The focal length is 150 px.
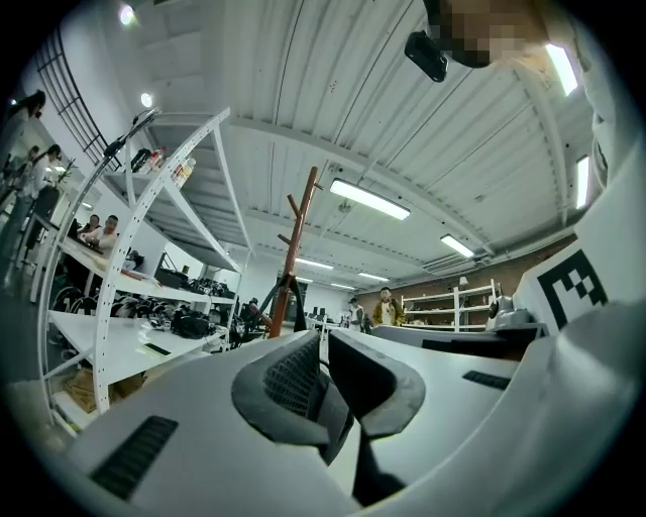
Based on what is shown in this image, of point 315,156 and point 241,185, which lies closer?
point 315,156

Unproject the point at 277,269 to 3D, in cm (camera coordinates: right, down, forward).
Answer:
(-158.3, 39.1, 513.6)

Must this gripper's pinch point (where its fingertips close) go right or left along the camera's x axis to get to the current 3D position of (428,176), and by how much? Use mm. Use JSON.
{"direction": "right", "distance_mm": 1425}

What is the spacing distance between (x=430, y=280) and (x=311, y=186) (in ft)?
16.947

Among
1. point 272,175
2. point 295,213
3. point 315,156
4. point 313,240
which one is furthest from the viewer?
point 313,240

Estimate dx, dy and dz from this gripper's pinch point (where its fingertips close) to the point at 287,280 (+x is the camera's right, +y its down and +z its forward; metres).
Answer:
(-0.112, 0.012, 0.324)

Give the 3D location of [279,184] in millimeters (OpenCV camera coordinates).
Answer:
(-719, -1213, 2314)

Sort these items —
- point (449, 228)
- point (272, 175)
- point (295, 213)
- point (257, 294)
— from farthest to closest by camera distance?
1. point (257, 294)
2. point (449, 228)
3. point (272, 175)
4. point (295, 213)

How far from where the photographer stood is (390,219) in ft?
8.865

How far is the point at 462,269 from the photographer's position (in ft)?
11.584

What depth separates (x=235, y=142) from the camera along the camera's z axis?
159.6 cm

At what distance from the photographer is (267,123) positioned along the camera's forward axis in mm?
1344

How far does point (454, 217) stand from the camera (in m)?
2.075

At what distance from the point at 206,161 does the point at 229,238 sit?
1459 millimetres

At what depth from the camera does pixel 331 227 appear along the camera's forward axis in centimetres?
334.1

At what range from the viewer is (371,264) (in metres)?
4.747

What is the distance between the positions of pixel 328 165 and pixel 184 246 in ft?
6.514

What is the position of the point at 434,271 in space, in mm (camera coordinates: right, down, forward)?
(3350, 400, 3970)

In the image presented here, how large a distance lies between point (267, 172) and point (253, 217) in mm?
1285

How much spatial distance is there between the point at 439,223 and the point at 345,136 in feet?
7.667

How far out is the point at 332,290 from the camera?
16.285 ft

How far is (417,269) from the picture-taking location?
14.644ft

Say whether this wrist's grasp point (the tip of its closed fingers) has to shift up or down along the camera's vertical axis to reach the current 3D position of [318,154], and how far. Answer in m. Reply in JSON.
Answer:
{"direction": "up", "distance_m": 1.228}

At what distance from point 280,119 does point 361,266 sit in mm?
4511

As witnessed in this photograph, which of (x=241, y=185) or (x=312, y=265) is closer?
(x=241, y=185)

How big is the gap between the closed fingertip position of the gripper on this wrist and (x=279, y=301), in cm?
38.3

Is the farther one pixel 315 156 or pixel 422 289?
pixel 422 289
